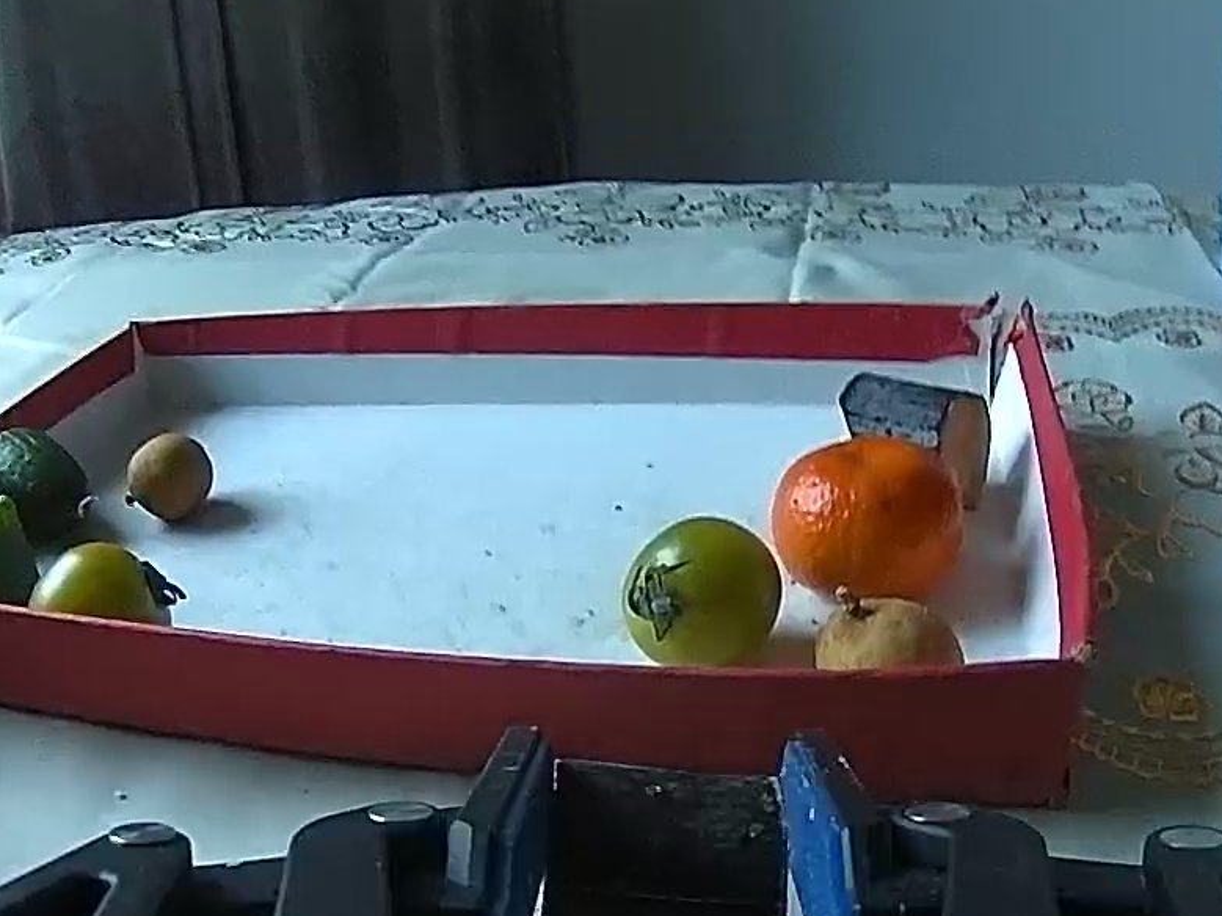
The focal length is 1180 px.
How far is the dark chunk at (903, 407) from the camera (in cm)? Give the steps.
True span ≈ 4.2 cm
Opposite edges: (855, 376), (987, 461)
Span in the image = √((987 − 855)² + (461 − 376)²) = 157 px
Distance = focal length × true span / span in the image = 1180 × 4.2 / 157 = 31.6 cm
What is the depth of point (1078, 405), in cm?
37.8
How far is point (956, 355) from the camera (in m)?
0.36
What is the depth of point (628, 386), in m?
0.38
